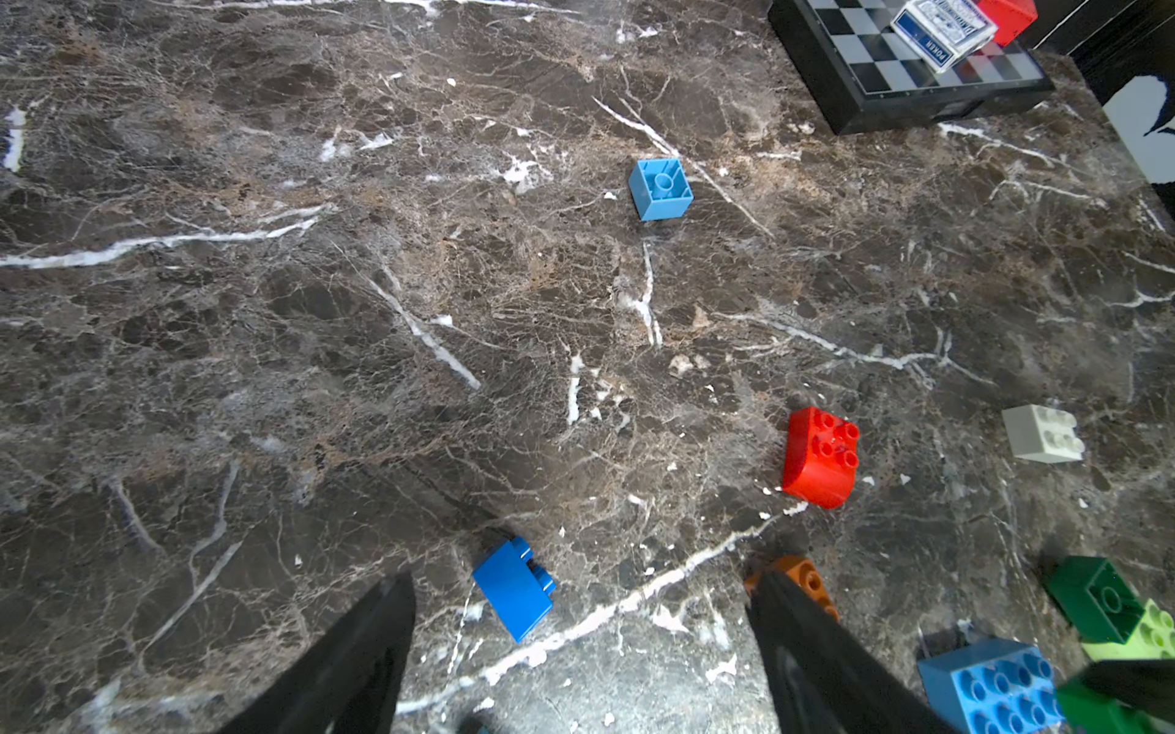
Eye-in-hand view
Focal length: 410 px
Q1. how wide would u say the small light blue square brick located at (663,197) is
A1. 3.9 centimetres

